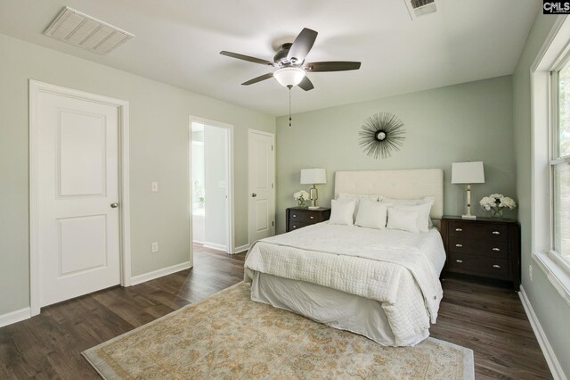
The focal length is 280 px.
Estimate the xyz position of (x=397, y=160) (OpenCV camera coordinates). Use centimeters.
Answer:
(171, -45, 421)

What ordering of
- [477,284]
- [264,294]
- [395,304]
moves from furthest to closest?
[477,284]
[264,294]
[395,304]

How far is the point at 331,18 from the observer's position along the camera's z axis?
2203 mm

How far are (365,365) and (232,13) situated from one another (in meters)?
2.68

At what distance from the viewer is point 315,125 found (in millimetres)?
5051

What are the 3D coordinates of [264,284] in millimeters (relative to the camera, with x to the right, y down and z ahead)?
(-199, 932, 2756)

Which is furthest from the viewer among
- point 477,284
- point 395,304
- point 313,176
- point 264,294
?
point 313,176

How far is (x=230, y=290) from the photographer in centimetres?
310

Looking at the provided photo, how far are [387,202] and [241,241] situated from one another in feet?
8.10

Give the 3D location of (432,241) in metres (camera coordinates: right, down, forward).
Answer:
(1.58, 0.55, 2.98)

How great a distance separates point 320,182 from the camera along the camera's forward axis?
15.6 feet

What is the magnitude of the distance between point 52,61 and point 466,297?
188 inches

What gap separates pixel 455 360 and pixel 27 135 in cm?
394

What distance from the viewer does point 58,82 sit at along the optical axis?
2.73 meters

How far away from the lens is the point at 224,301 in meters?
2.79

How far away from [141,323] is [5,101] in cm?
227

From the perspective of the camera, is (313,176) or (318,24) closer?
(318,24)

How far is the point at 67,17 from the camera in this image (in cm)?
215

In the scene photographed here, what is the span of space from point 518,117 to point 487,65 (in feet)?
2.19

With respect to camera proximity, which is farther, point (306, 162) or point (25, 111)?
point (306, 162)

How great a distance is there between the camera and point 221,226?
4945 mm

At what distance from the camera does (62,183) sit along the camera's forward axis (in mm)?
2824
